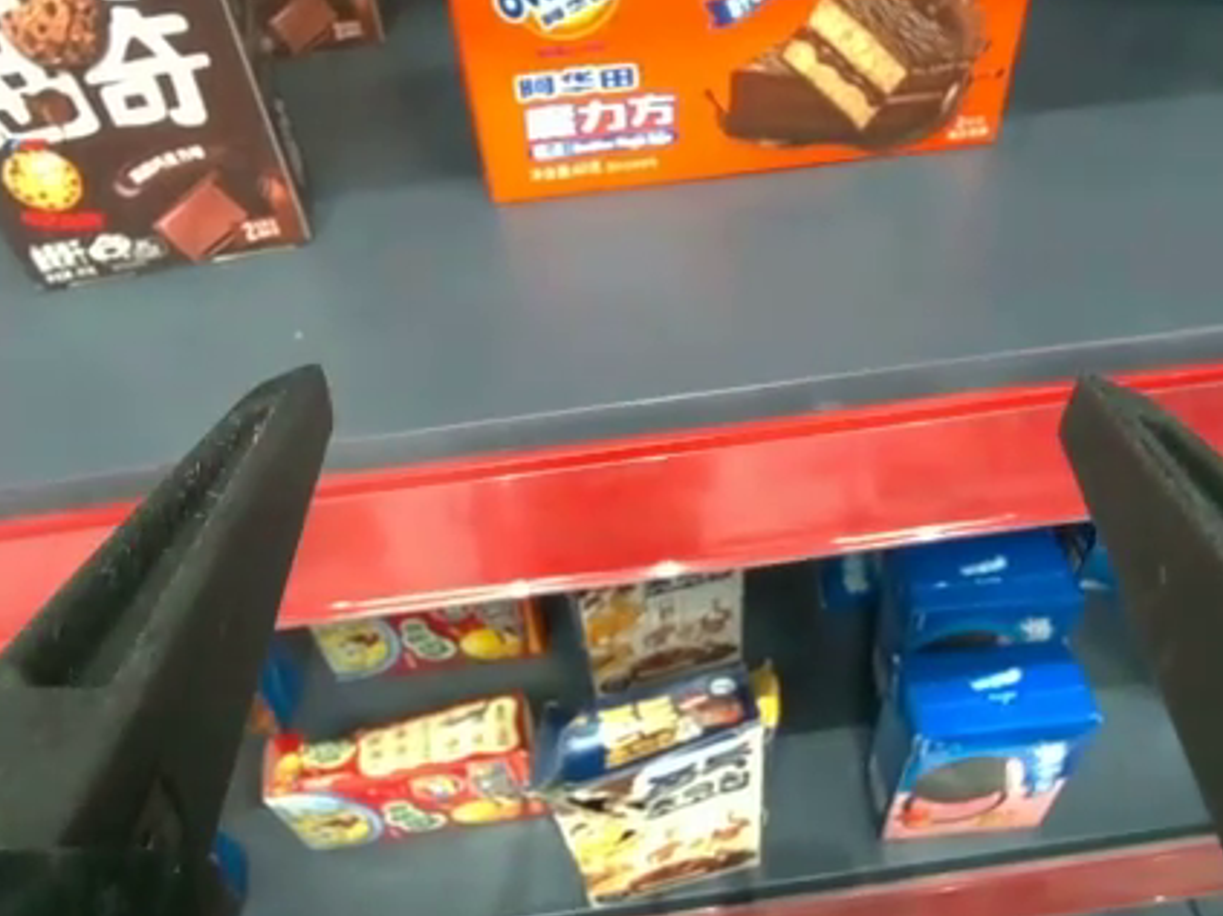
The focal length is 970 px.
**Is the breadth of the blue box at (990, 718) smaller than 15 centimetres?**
yes

